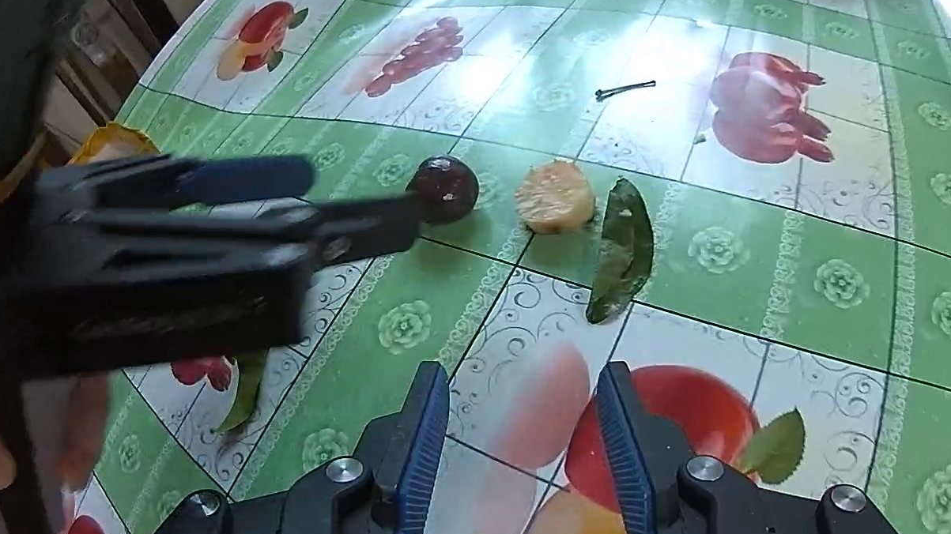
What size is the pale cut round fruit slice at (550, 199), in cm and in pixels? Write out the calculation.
Physical span ≈ 2.9 cm
Edge pixels: (518, 211), (589, 186)
Apparent span = sqrt((589 - 518)^2 + (211 - 186)^2) = 75 px
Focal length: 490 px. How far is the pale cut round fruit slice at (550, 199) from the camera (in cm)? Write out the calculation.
Distance = focal length * physical span / apparent span = 490 * 2.9 / 75 = 18.9 cm
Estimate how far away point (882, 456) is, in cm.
11.1
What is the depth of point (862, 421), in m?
0.120
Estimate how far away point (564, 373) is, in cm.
15.8
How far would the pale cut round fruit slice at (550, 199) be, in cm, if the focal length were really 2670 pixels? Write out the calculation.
Distance = focal length * physical span / apparent span = 2670 * 2.9 / 75 = 103.2 cm
